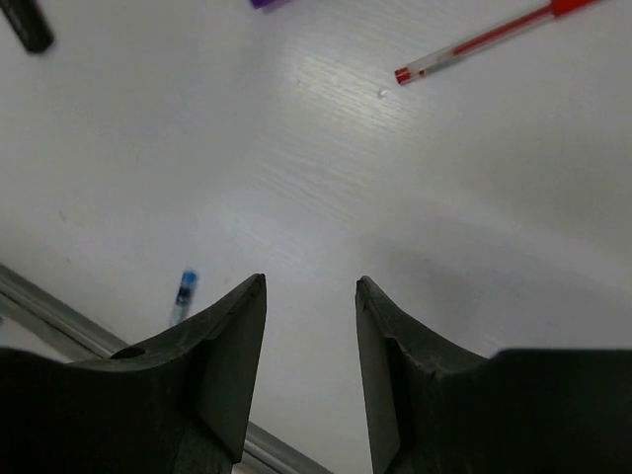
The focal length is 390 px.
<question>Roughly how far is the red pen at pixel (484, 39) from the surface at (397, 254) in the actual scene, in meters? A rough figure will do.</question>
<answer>0.13 meters.</answer>
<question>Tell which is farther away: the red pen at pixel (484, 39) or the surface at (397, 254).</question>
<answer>The surface at (397, 254).</answer>
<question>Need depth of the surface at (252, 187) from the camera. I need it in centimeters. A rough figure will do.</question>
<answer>27 centimeters.</answer>
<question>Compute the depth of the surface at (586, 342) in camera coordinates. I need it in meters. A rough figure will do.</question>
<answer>0.23 meters.</answer>
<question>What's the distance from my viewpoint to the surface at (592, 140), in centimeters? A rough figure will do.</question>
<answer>21 centimeters.</answer>
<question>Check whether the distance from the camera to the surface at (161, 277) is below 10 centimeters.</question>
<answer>No.</answer>
